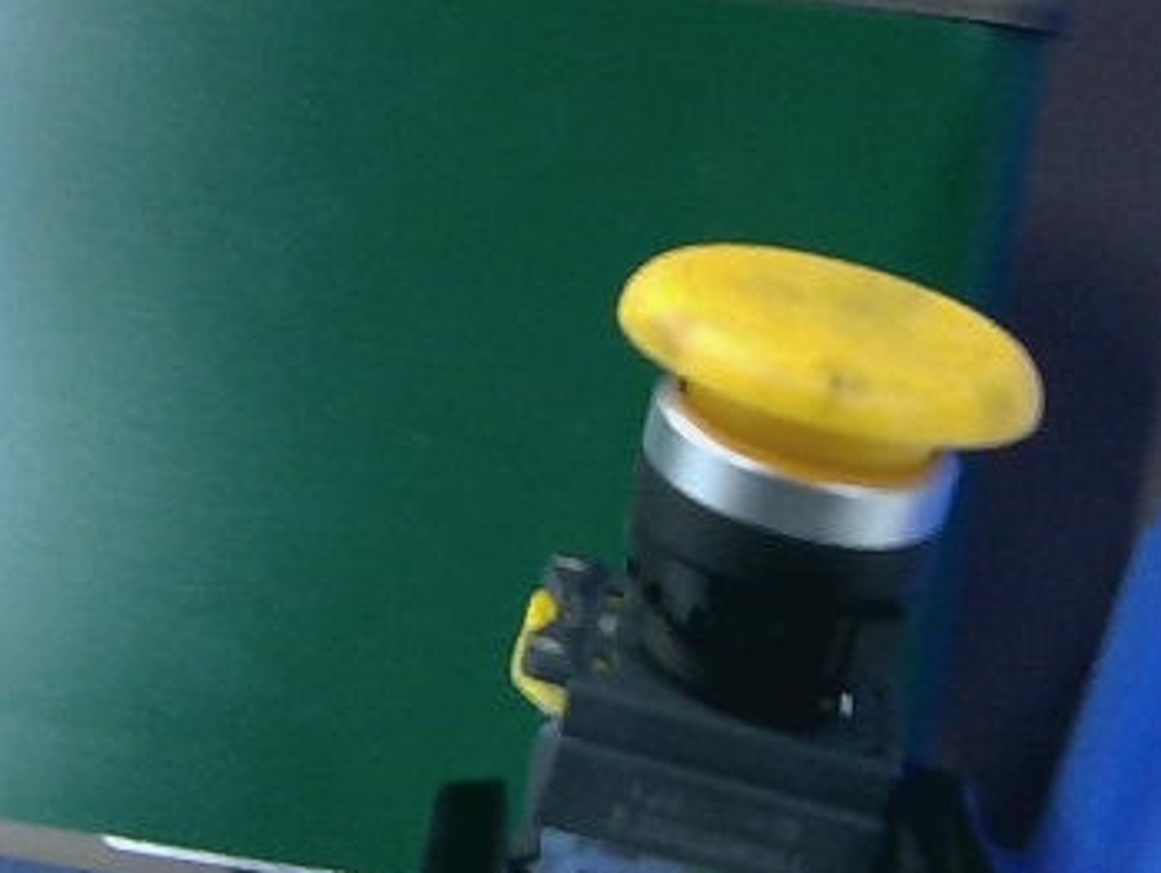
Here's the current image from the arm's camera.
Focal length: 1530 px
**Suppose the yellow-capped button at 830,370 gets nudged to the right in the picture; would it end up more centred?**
no

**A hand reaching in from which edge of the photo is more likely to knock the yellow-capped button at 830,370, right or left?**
right

